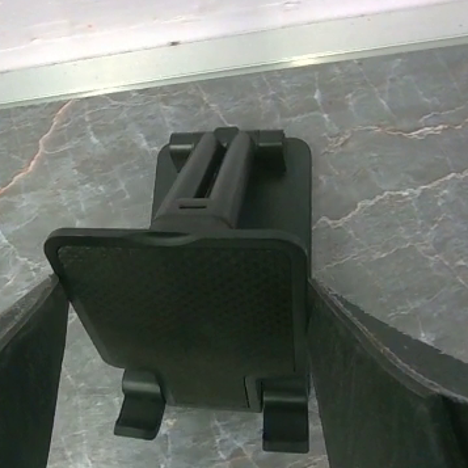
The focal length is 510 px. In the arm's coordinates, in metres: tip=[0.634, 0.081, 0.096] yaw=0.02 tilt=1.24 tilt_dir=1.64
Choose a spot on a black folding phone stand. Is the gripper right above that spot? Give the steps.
Black folding phone stand: pixel (202, 303)
Where the gripper would land: (189, 291)
Offset right in the image ≈ 0.005 m
Offset up in the image ≈ -0.006 m
Image right, in the arm's axes = (cos(yaw), sin(yaw)) = (cos(0.02), sin(0.02)) = (1.000, 0.020)
Image up, in the arm's axes = (-sin(yaw), cos(yaw)) = (-0.020, 1.000)
Move = offset right × image right + offset up × image up = 0.005 × (1.000, 0.020) + (-0.006) × (-0.020, 1.000) = (0.005, -0.006) m
Target = tip + move = (0.634, 0.081) + (0.005, -0.006) = (0.639, 0.075) m
Length of the move = √(0.005² + (-0.006)²) = 0.008 m
Lined up (within 0.02 m)? 0.008 < 0.02, so yes
